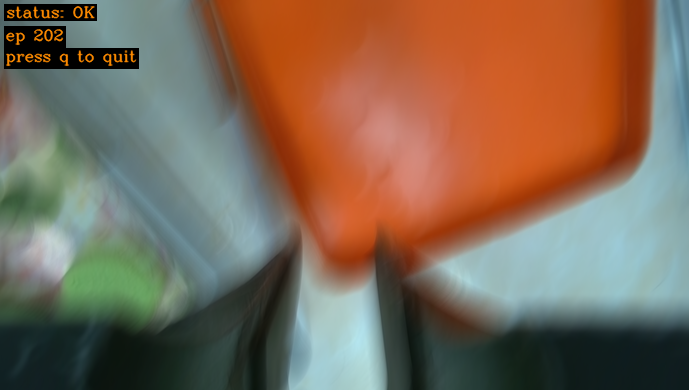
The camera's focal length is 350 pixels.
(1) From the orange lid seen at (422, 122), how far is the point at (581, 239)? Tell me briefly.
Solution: Somewhere around 5.6 inches.
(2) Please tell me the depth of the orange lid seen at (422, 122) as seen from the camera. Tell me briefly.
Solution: It's 7.4 inches away.
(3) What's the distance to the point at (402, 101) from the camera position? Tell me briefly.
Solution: 7.1 inches.
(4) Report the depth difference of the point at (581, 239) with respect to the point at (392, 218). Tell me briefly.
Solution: I'd say 1.3 inches.
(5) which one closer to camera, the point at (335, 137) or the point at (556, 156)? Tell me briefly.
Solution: I'd say the point at (335, 137).
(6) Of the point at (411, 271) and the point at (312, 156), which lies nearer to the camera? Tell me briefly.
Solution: The point at (411, 271), I think.
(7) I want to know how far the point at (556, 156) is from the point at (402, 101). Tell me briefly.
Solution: About 4.1 inches.
